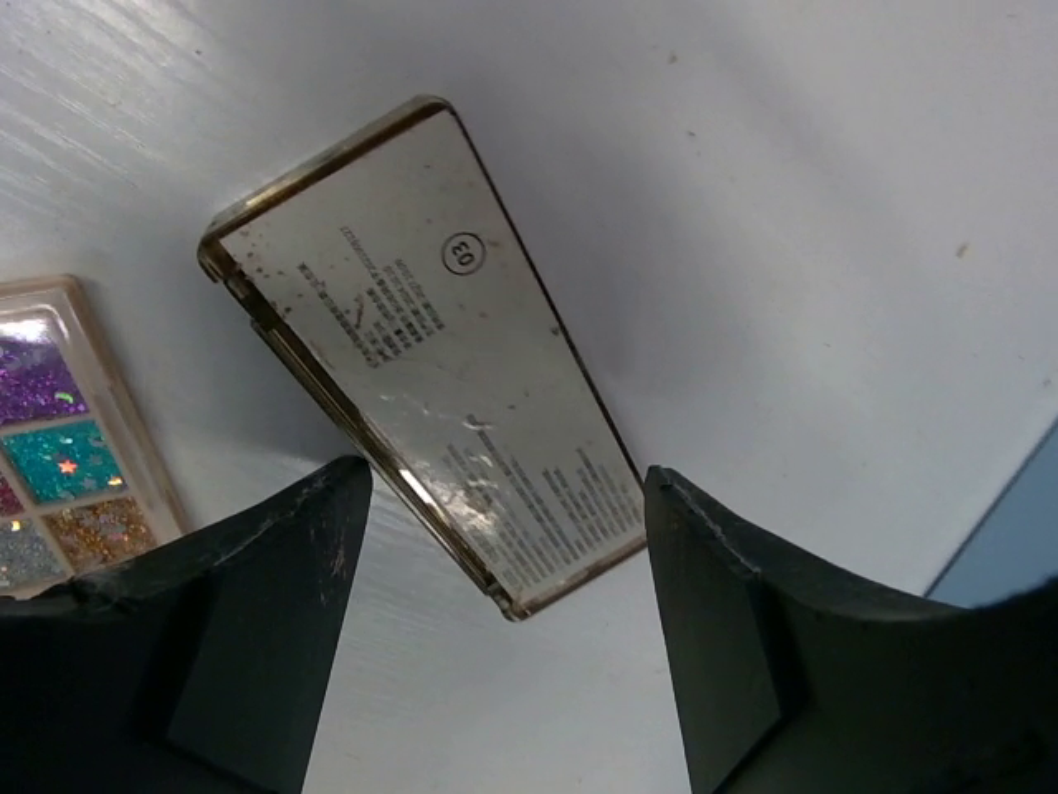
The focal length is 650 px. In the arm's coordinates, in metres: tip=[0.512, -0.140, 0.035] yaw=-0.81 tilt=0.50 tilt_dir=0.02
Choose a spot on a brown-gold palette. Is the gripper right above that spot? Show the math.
Brown-gold palette: at (433, 354)
Spot straight below the gripper: (498, 467)
Offset right in the image ≈ -0.013 m
Offset up in the image ≈ 0.032 m
Image right, in the arm's axes = (cos(yaw), sin(yaw)) = (cos(-0.81), sin(-0.81)) = (0.689, -0.724)
Image up, in the arm's axes = (-sin(yaw), cos(yaw)) = (0.724, 0.689)
Move = offset right × image right + offset up × image up = -0.013 × (0.689, -0.724) + 0.032 × (0.724, 0.689) = (0.014, 0.031) m
Goal = tip + move = (0.512, -0.140) + (0.014, 0.031) = (0.526, -0.109) m
Length of the move = √(0.014² + 0.031²) = 0.034 m
Lined up (within 0.02 m)? 0.034 ≥ 0.02, so no
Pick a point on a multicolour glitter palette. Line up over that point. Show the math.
Multicolour glitter palette: at (58, 449)
Spot straight below the gripper: (498, 467)
Offset right in the image ≈ -0.087 m
Offset up in the image ≈ 0.019 m
Image right, in the arm's axes = (cos(yaw), sin(yaw)) = (cos(-0.81), sin(-0.81)) = (0.689, -0.724)
Image up, in the arm's axes = (-sin(yaw), cos(yaw)) = (0.724, 0.689)
Move = offset right × image right + offset up × image up = -0.087 × (0.689, -0.724) + 0.019 × (0.724, 0.689) = (-0.046, 0.076) m
Goal = tip + move = (0.512, -0.140) + (-0.046, 0.076) = (0.466, -0.064) m
Length of the move = √((-0.046)² + 0.076²) = 0.089 m
Lined up to begin with (within 0.02 m)? 0.089 ≥ 0.02, so no
